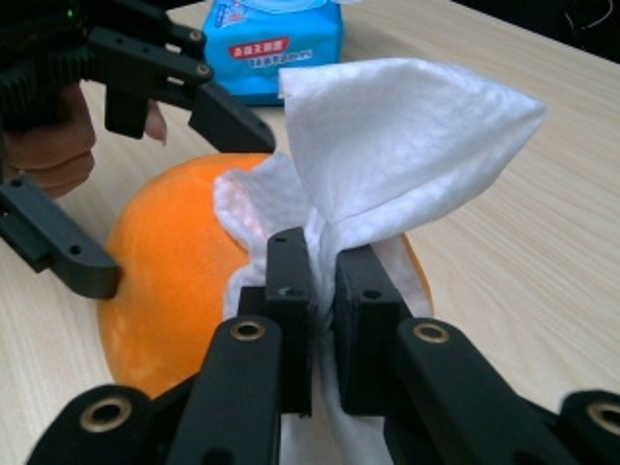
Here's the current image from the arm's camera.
Prompt: which is deeper the round orange fruit seen at column 173, row 262 or the spot at column 66, row 349
Response: The spot at column 66, row 349.

Prompt: Identify the one closer to the camera: the spot at column 479, row 281 or the spot at column 20, row 250.
Response: The spot at column 20, row 250.

Prompt: How far do you reckon the spot at column 33, row 320 is from the round orange fruit seen at column 173, row 262?
Response: 6.8 inches.

